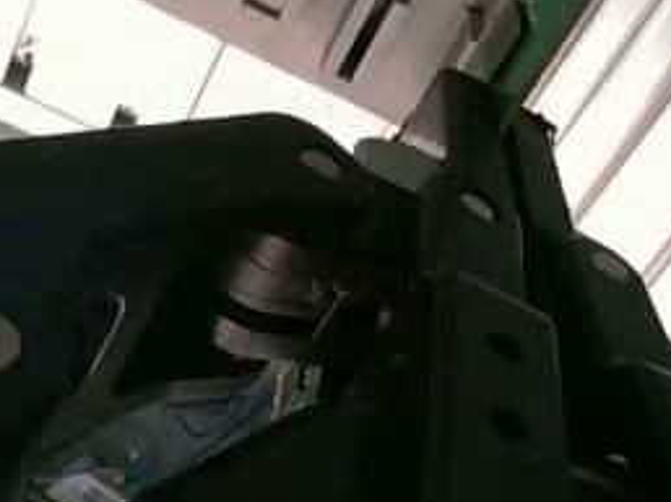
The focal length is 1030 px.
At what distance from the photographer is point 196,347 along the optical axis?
113 mm

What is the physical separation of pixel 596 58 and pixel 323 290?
0.253 meters

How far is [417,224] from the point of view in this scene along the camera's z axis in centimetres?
12.4

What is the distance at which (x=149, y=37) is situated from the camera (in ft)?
1.168

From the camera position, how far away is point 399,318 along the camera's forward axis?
10.4cm

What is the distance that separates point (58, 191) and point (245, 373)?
31 millimetres

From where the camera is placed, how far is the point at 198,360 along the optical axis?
112mm

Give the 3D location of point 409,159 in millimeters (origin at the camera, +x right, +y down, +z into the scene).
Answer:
(10, -12, 139)

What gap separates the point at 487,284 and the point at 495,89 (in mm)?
63

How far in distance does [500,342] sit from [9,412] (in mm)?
45

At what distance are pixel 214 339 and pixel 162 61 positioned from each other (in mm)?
262

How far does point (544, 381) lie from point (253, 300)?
0.116 feet

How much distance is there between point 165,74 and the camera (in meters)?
0.364

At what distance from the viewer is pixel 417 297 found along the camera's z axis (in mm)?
102

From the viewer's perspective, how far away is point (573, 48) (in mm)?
341

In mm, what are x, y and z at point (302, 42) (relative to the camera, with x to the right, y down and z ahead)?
(-10, -69, 342)

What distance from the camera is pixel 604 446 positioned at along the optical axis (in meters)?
0.104

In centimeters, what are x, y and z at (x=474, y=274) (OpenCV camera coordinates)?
(1.5, 0.2, 11.0)
